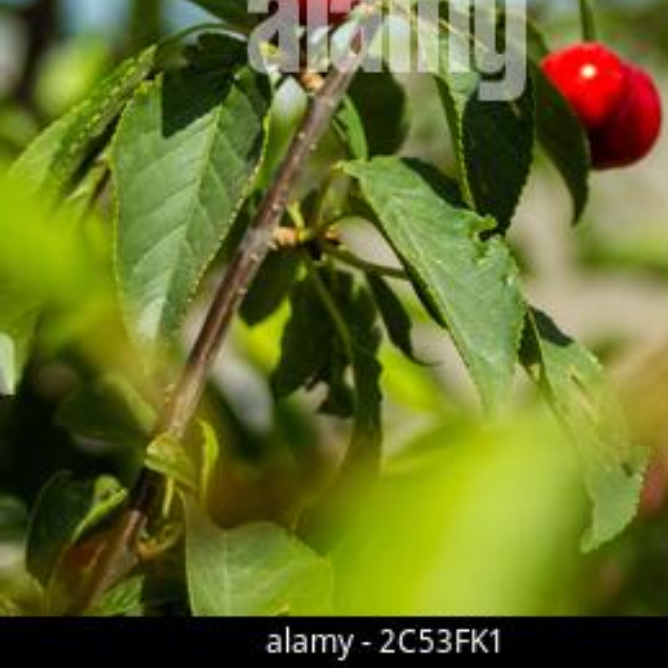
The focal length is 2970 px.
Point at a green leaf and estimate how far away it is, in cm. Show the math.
Pixel: (181, 186)
Edges: (137, 339), (215, 73)
Size in the image = sqrt((215 - 137)^2 + (339 - 73)^2) = 277 px
Physical size: about 4.9 cm
Depth = focal length * physical size / size in the image = 2970 * 4.9 / 277 = 52.5 cm
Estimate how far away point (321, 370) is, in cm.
59.9
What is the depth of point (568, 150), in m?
0.598
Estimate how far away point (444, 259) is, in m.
0.517
